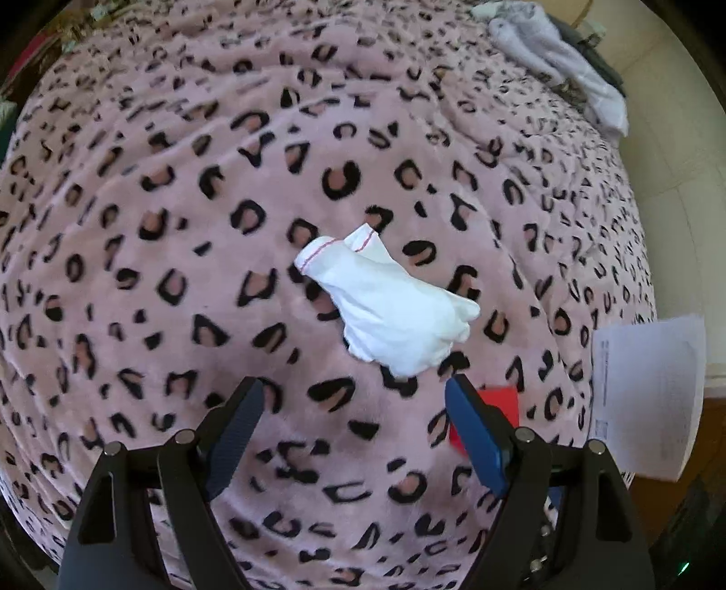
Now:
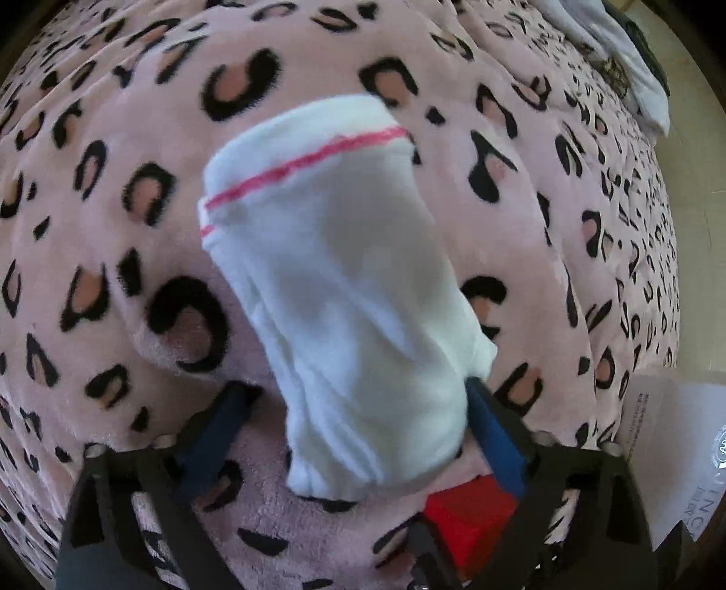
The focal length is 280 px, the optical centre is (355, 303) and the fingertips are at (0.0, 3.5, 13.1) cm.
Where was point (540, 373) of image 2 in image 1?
[505, 315]
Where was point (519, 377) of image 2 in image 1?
[495, 318]
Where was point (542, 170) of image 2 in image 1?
[494, 206]
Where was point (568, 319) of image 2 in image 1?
[516, 285]
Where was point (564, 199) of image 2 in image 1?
[510, 220]
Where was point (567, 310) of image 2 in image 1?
[514, 280]
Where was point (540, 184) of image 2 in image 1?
[493, 215]
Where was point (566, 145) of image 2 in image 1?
[511, 186]
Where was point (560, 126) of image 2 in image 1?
[507, 172]
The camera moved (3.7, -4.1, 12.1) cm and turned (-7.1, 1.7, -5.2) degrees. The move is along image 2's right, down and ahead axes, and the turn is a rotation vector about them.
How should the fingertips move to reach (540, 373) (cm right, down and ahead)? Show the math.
Match in image 1: (505, 315)
Lens distortion: too large to triangulate
Estimated depth ≈ 11.6 cm
Right of the camera ≈ 9.4 cm
Down from the camera ≈ 3.6 cm
From the fingertips = (right, down, depth) - fingertips = (9.4, 3.6, 11.6) - (0.0, 3.5, 13.1) = (9.4, 0.1, -1.5) cm
Is that point where the fingertips would close? no
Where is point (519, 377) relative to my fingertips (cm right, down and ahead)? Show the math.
Match in image 1: (495, 318)
Lens distortion: too large to triangulate
Estimated depth ≈ 11.5 cm
Right of the camera ≈ 7.9 cm
Down from the camera ≈ 3.6 cm
From the fingertips = (right, down, depth) - fingertips = (7.9, 3.6, 11.5) - (0.0, 3.5, 13.1) = (7.9, 0.1, -1.6) cm
Is that point where the fingertips would close? no
